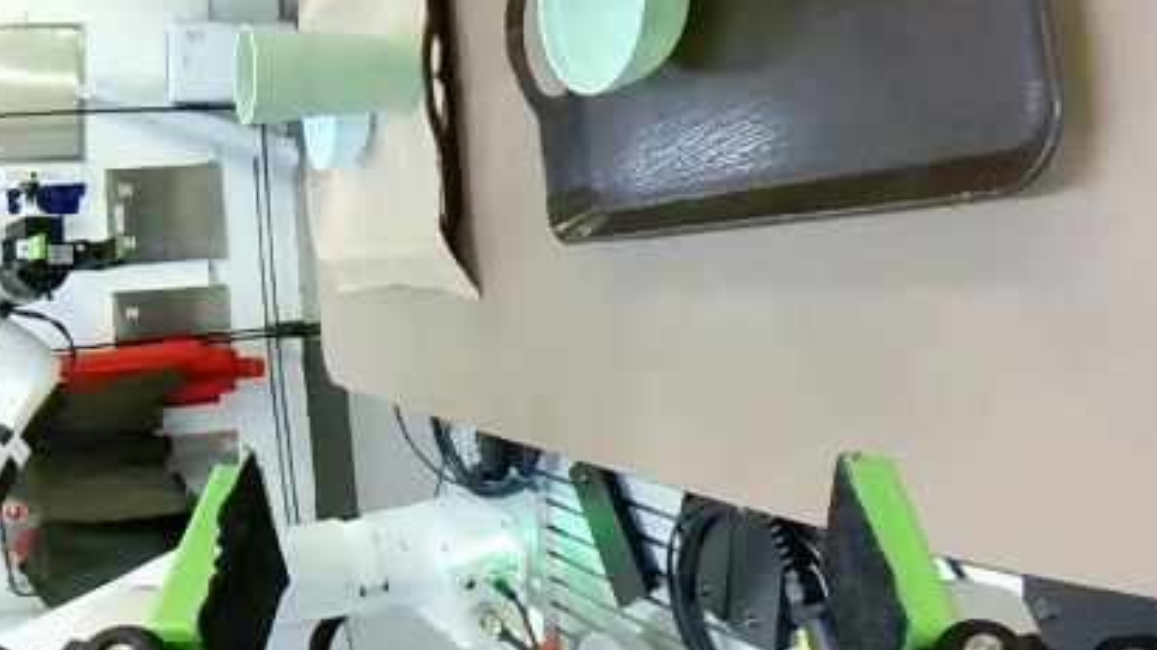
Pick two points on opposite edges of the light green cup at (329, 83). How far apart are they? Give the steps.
Actual span ≈ 6.9 cm
Endpoints: (329, 35), (329, 113)
Span in the image = 113 - 35 = 78 px
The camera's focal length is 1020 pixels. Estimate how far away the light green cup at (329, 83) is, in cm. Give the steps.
Distance from the camera = focal length · actual span / span in the image = 1020 · 6.9 / 78 = 90.2 cm
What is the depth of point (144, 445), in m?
3.969
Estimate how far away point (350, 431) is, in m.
4.069
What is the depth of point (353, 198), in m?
1.053
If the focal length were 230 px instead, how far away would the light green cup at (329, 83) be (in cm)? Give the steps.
Distance from the camera = focal length · actual span / span in the image = 230 · 6.9 / 78 = 20.3 cm
